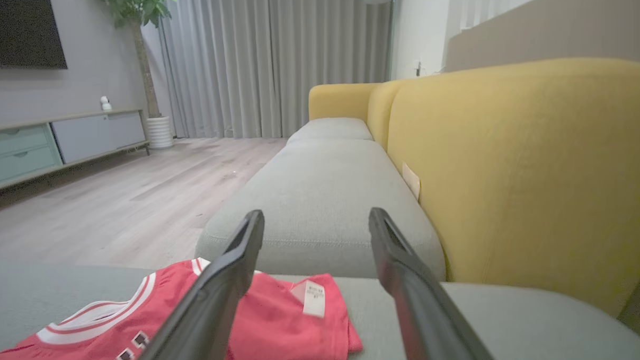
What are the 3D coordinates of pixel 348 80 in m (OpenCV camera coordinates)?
(0.371, -1.281, 3.479)

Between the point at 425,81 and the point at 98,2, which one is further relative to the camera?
the point at 98,2

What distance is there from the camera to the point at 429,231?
579 mm

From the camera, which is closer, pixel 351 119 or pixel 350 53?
pixel 351 119

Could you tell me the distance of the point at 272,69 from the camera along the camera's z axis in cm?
348.8

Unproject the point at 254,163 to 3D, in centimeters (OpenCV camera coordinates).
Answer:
(-61.2, -15.1, 243.7)

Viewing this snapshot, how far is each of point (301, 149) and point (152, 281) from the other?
94.0cm

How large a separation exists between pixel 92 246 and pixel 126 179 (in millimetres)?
1098

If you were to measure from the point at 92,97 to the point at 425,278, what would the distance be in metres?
3.42

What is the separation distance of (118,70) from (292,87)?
1981 millimetres

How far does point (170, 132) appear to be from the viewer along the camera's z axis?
3160 millimetres

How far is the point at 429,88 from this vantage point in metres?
0.87

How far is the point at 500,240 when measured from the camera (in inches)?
17.58

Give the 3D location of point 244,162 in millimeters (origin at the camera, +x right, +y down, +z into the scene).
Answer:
(-719, -164, 2479)

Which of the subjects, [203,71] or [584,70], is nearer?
[584,70]

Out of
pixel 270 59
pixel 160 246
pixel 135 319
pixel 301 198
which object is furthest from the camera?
pixel 270 59

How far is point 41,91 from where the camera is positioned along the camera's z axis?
2015 millimetres

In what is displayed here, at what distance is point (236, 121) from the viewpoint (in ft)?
12.20

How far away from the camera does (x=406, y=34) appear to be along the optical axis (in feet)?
8.14

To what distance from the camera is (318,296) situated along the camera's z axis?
0.28 metres

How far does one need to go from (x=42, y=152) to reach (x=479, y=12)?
2.91 metres

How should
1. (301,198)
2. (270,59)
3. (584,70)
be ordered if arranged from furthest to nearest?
(270,59) → (301,198) → (584,70)

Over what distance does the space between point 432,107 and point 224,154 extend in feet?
7.97
